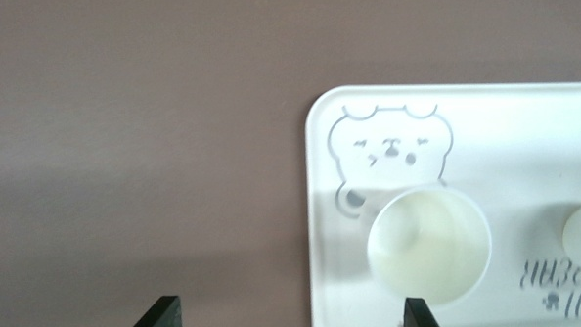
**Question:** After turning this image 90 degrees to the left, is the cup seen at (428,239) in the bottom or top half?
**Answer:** top

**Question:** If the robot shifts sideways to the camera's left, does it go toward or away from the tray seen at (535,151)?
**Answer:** away from

